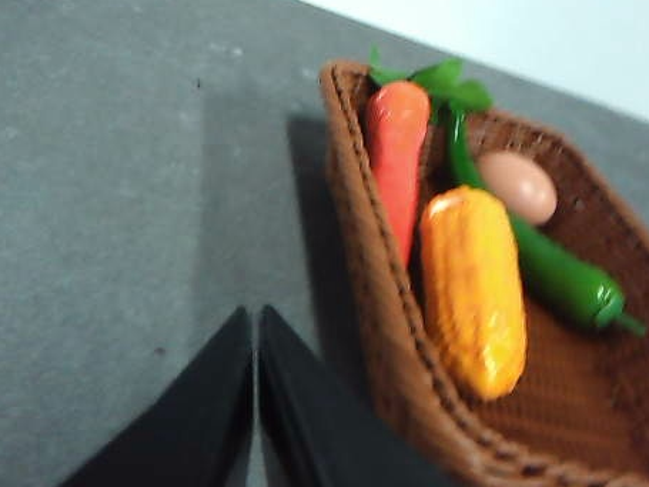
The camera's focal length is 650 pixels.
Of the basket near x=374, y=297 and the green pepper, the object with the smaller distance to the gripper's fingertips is the basket.
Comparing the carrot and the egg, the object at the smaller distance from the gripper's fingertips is the carrot.
